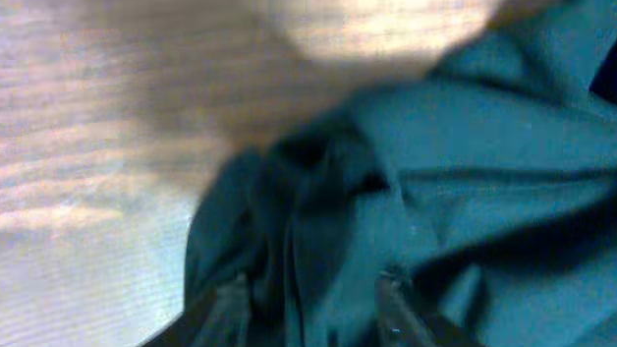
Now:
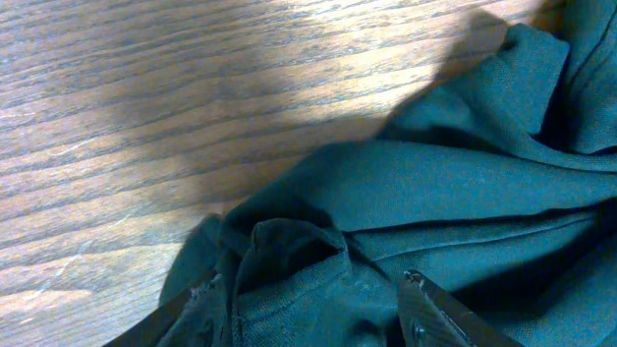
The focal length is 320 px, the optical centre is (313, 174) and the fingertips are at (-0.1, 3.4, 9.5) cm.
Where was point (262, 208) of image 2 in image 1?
[316, 138]
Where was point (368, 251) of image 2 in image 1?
[411, 190]
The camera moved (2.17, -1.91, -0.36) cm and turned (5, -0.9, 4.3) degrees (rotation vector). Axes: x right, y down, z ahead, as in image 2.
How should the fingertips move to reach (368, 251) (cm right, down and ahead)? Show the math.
In image 1: (411, 190)
Lens distortion: small
Corrected for the turn = (411, 190) rotated by (-5, 0.9, -4.3) degrees = (419, 211)
Disparity in x = 419 - 368 = 51 px
Pixels from centre = 419 - 313 = 106 px
Depth = (focal length * move right - pixels from centre * move ahead) / disparity = (320 * 2.17 - 106 * (-0.36)) / 51 = (694.4 - (-38.16)) / 51 = 732.56 / 51 = 14.4 cm
Right of the camera = (x - centre x) * depth / focal length = (368 - 313) * 14.4 / 320 = 2.5 cm
Down from the camera = (y - centre y) * depth / focal length = (251 - 174) * 14.4 / 320 = 3.5 cm
From the fingertips = (right, down, depth) - fingertips = (2.5, 3.5, 14.4) - (-0.1, 3.4, 9.5) = (2.6, 0.1, 4.9) cm
Between the fingers? no
